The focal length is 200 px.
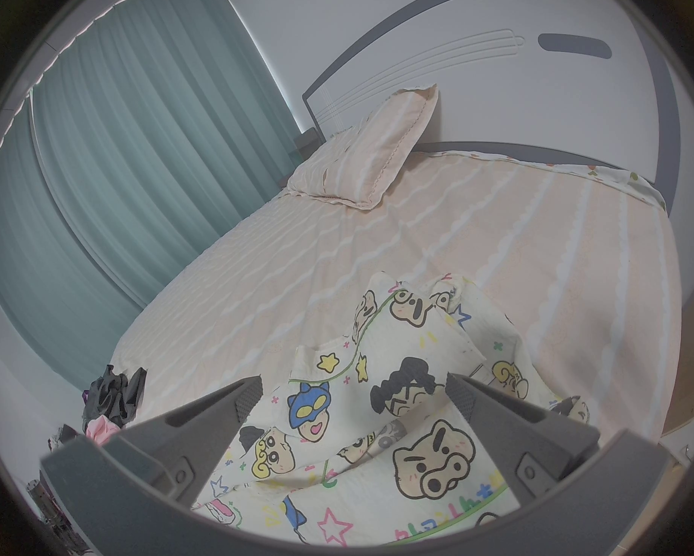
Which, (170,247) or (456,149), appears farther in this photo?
(170,247)

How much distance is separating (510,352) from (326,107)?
47.18 inches

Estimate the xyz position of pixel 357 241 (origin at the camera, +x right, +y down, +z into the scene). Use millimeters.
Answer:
(18, -62, 327)

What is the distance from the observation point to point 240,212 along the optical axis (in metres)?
1.28

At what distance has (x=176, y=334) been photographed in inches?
15.75

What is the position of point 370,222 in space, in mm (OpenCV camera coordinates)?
(44, -104, 355)

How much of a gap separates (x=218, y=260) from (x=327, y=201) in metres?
0.47

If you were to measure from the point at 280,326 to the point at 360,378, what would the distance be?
15.6 cm

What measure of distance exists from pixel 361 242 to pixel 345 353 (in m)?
0.19

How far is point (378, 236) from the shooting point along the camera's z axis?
1.025 ft

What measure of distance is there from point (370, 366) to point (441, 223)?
0.24 m

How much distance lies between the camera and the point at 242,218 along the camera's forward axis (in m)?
1.30

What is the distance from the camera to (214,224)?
1203 millimetres

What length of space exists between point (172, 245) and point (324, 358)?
1523 mm

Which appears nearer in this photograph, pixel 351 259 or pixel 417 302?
pixel 417 302

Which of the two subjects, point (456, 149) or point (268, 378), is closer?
point (268, 378)

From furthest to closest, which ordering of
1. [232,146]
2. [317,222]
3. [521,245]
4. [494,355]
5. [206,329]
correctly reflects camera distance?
[232,146] → [317,222] → [206,329] → [521,245] → [494,355]

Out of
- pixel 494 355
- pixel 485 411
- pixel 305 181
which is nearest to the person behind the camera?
pixel 485 411

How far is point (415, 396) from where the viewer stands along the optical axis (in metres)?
0.11

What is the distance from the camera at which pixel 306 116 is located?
1.05 metres

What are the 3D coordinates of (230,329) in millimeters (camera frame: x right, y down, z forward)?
(-203, 88, 304)

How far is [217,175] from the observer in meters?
1.09

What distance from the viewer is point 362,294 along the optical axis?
0.24 metres
